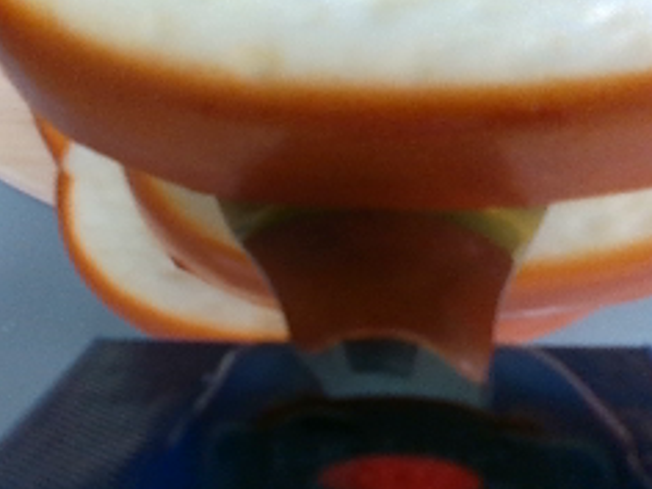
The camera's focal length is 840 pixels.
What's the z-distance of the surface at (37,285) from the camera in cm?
15.1 cm.

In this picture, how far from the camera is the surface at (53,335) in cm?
About 14.9 cm from the camera.

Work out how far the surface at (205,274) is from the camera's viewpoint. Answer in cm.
Roughly 10.8 cm.

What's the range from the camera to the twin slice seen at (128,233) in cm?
Somewhere near 11.5 cm.

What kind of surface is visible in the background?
A plain grey surface

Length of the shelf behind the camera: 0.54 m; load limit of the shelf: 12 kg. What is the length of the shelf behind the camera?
0.54 m

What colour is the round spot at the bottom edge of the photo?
The spot is red.

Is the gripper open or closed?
It isn't possible to tell from this view, as no pair of fingers can be clearly seen.

